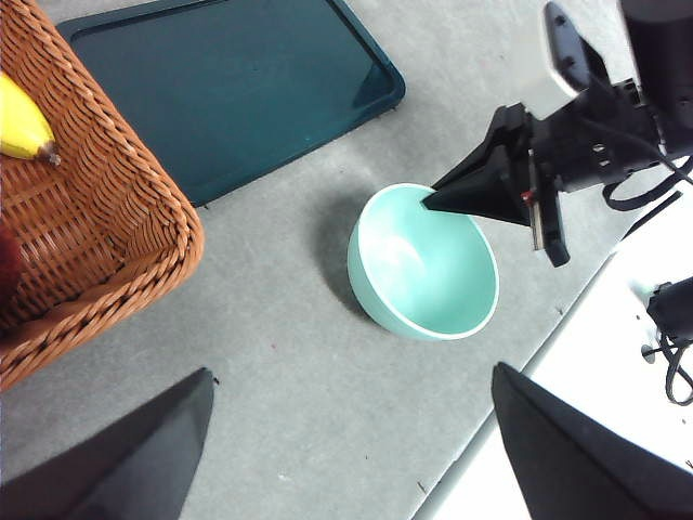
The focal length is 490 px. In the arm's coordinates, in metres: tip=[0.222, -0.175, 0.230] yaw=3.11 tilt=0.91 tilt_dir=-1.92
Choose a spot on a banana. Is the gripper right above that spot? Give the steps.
Banana: at (23, 119)
Going straight down, the gripper lands at: (229, 465)
Error right in the image ≈ -0.140 m
Error up in the image ≈ 0.165 m
Image right, in the arm's axes = (cos(yaw), sin(yaw)) = (cos(3.11), sin(3.11)) = (-1.000, 0.032)
Image up, in the arm's axes = (-sin(yaw), cos(yaw)) = (-0.032, -1.000)
Move = error right × image right + error up × image up = -0.140 × (-1.000, 0.032) + 0.165 × (-0.032, -1.000) = (0.135, -0.169) m
Target = tip + move = (0.222, -0.175) + (0.135, -0.169) = (0.357, -0.344) m
Length of the move = √(0.135² + (-0.169)²) = 0.216 m
Lined up (within 0.02 m)? 0.216 ≥ 0.02, so no
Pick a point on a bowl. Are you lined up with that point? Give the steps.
Bowl: at (422, 267)
Going straight down, the gripper lands at: (229, 465)
Error right in the image ≈ 0.140 m
Error up in the image ≈ 0.156 m
Image right, in the arm's axes = (cos(yaw), sin(yaw)) = (cos(3.11), sin(3.11)) = (-1.000, 0.032)
Image up, in the arm's axes = (-sin(yaw), cos(yaw)) = (-0.032, -1.000)
Move = error right × image right + error up × image up = 0.140 × (-1.000, 0.032) + 0.156 × (-0.032, -1.000) = (-0.145, -0.152) m
Target = tip + move = (0.222, -0.175) + (-0.145, -0.152) = (0.077, -0.327) m
Length of the move = √((-0.145)² + (-0.152)²) = 0.210 m
Lined up (within 0.02 m)? 0.210 ≥ 0.02, so no
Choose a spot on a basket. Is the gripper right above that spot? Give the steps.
Basket: at (108, 217)
Going straight down, the gripper lands at: (229, 465)
Error right in the image ≈ -0.092 m
Error up in the image ≈ 0.134 m
Image right, in the arm's axes = (cos(yaw), sin(yaw)) = (cos(3.11), sin(3.11)) = (-1.000, 0.032)
Image up, in the arm's axes = (-sin(yaw), cos(yaw)) = (-0.032, -1.000)
Move = error right × image right + error up × image up = -0.092 × (-1.000, 0.032) + 0.134 × (-0.032, -1.000) = (0.088, -0.137) m
Target = tip + move = (0.222, -0.175) + (0.088, -0.137) = (0.310, -0.312) m
Length of the move = √(0.088² + (-0.137)²) = 0.163 m
Lined up (within 0.02 m)? 0.163 ≥ 0.02, so no
